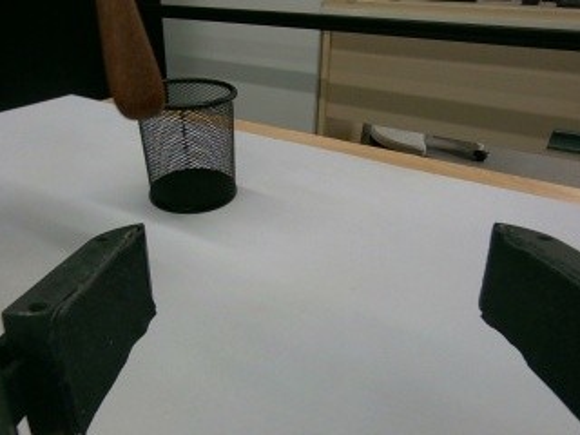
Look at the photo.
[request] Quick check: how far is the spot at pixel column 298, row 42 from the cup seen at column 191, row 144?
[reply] roughly 131.7 cm
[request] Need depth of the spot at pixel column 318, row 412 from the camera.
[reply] roughly 19.1 cm
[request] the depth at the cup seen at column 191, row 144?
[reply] roughly 31.6 cm
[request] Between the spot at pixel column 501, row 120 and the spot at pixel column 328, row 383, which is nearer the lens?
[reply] the spot at pixel column 328, row 383
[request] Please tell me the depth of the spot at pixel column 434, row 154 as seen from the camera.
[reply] roughly 203.8 cm
